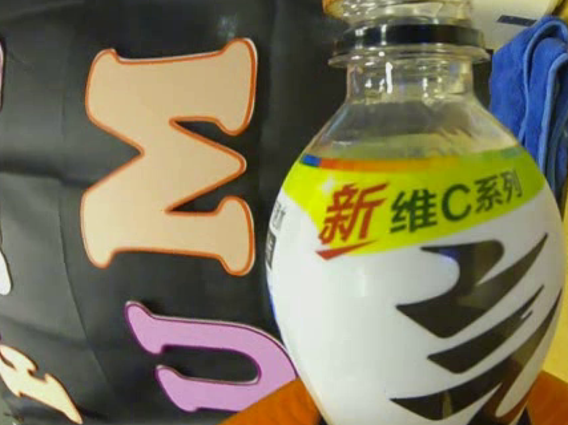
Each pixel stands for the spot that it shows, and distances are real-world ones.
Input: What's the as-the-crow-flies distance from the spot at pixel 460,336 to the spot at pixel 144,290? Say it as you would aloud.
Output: seven hundred fifty-three millimetres
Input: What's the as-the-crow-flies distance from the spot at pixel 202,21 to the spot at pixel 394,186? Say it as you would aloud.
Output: six hundred sixty millimetres
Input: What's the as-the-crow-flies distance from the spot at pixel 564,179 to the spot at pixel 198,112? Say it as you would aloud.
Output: five hundred thirty millimetres
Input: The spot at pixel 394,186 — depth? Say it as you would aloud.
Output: sixty-eight millimetres
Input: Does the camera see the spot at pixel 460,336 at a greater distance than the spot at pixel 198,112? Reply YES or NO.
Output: NO
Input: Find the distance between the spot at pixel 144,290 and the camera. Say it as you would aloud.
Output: seven hundred forty-seven millimetres
